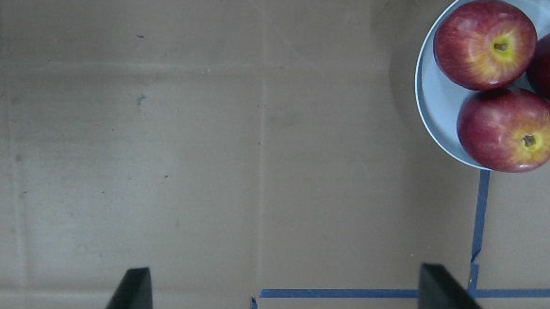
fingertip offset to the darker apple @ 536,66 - Right: 9.7 in, up: 3.2 in, forward: 9.9 in.
